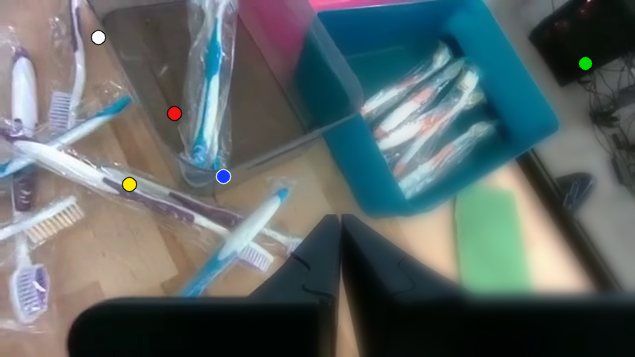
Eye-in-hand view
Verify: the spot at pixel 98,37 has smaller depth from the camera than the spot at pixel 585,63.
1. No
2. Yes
2
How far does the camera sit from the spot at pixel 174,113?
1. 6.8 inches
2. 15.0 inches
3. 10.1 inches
3
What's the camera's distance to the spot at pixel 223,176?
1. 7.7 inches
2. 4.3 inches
1
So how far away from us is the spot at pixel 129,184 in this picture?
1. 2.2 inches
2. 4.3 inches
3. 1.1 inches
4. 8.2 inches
4
